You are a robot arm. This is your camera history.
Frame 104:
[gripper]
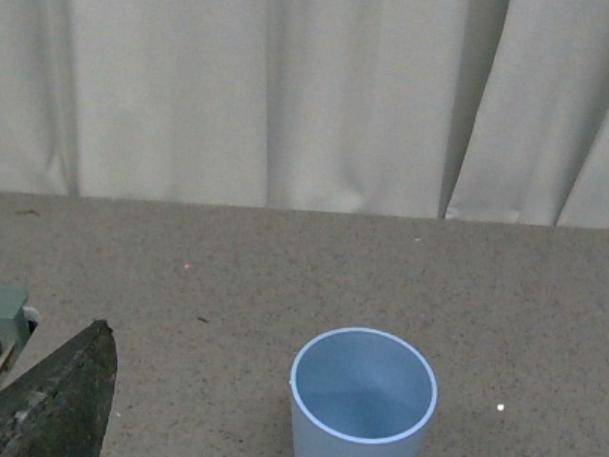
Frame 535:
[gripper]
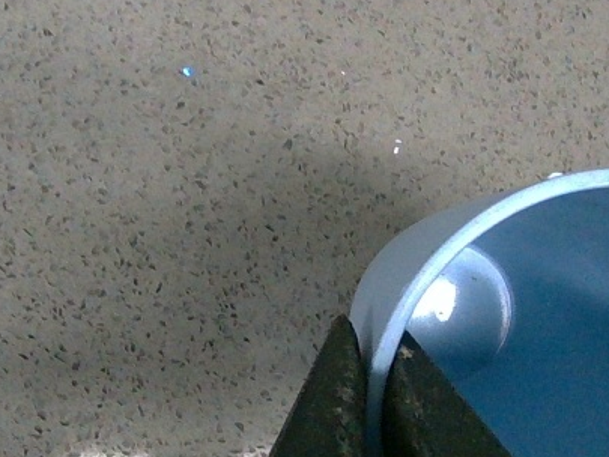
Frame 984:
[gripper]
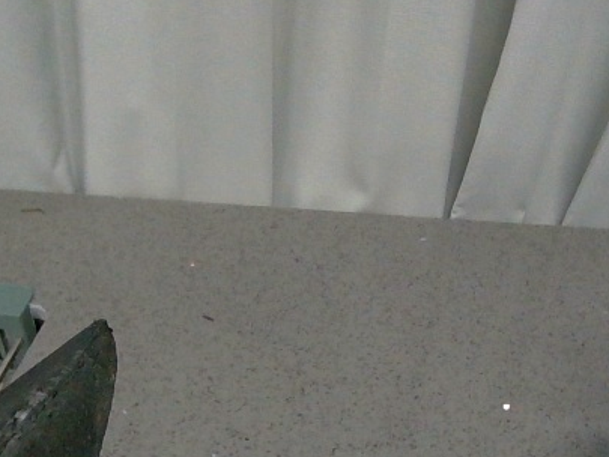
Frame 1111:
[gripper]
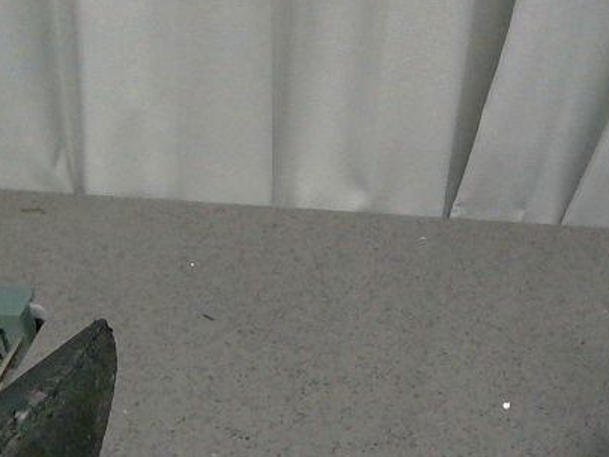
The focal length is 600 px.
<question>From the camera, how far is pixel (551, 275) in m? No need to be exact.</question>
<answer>Looks like 0.59 m.</answer>
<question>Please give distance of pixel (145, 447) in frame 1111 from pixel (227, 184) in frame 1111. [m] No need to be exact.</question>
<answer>Around 0.33 m, point to point.</answer>
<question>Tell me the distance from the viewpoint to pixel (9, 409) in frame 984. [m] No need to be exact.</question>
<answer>Around 0.07 m.</answer>
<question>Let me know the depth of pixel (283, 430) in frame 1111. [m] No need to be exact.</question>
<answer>It's 0.42 m away.</answer>
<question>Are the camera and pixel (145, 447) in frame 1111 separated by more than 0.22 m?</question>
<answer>yep</answer>
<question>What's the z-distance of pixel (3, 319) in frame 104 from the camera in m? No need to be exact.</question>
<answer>Roughly 0.49 m from the viewpoint.</answer>
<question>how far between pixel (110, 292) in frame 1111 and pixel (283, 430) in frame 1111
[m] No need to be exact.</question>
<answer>My estimate is 0.22 m.</answer>
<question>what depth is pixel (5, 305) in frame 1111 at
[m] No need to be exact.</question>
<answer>0.50 m, roughly.</answer>
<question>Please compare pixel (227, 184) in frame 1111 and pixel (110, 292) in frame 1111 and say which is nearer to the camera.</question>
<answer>Pixel (110, 292) in frame 1111 is closer.</answer>
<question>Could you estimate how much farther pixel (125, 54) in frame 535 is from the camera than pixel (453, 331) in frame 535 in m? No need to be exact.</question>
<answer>Looks like 0.04 m.</answer>
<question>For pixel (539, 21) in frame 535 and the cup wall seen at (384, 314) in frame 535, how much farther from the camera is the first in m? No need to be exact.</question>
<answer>Approximately 0.16 m.</answer>
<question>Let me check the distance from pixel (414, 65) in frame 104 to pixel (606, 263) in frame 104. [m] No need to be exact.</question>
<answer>About 0.29 m.</answer>
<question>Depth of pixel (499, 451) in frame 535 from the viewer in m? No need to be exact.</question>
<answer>0.07 m from the camera.</answer>
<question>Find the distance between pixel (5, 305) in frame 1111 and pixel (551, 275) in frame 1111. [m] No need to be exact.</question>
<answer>Roughly 0.50 m in a straight line.</answer>
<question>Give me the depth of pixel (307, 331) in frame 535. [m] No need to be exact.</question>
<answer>I'd estimate 0.21 m.</answer>
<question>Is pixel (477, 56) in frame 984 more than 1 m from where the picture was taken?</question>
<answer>nope</answer>
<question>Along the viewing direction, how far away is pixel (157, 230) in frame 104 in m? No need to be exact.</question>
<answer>Somewhere near 0.62 m.</answer>
